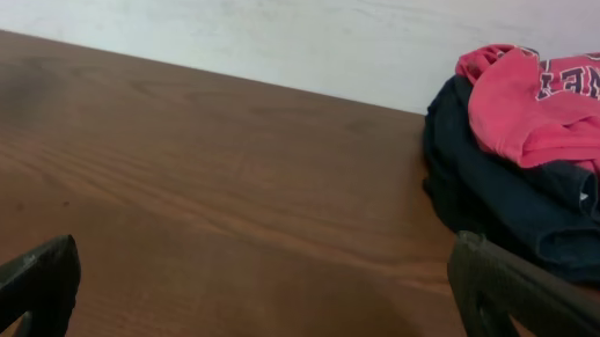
1. What's the fingertip-to-target distance if the target is the dark garment located at (531, 207)?
Roughly 11.6 inches.
